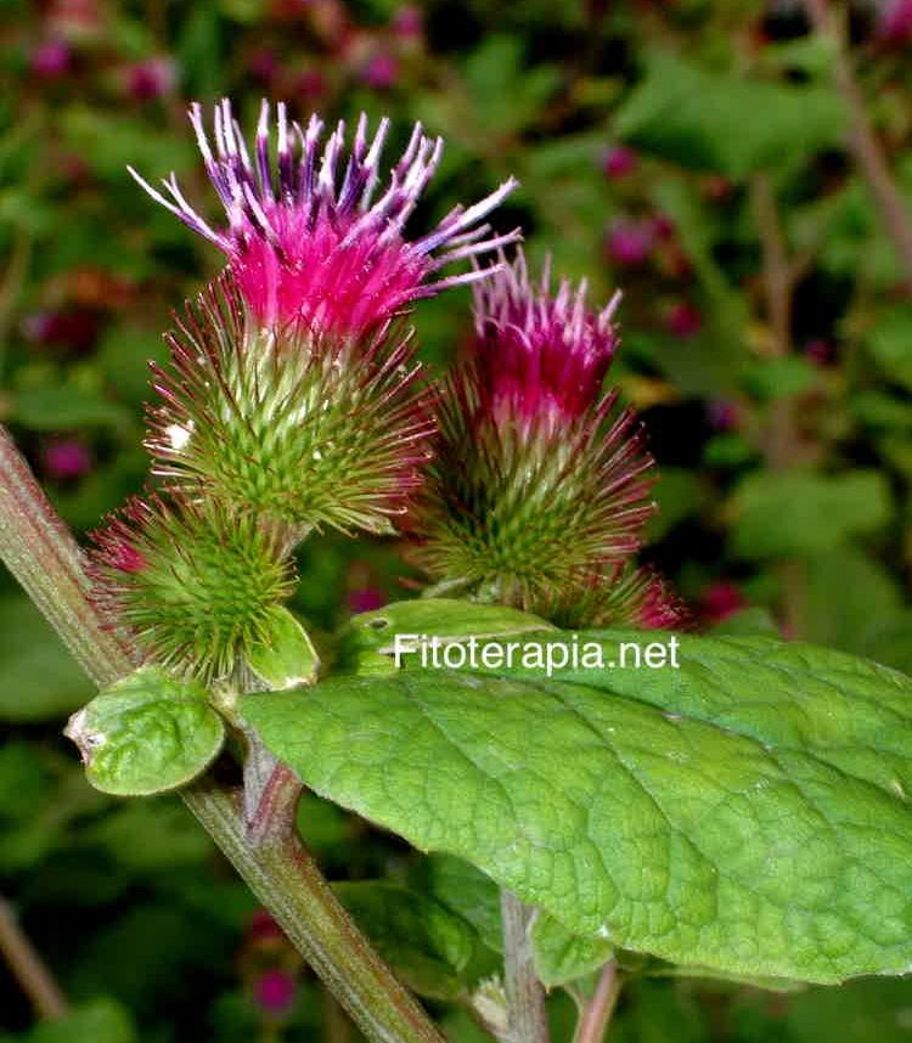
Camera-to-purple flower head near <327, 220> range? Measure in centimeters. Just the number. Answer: 14.8
